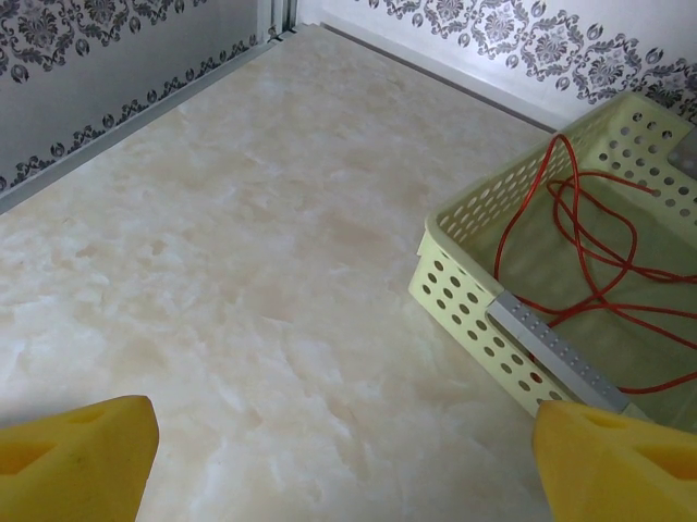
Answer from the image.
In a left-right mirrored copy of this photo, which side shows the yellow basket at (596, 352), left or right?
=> left
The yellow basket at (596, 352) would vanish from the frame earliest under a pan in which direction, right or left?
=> left
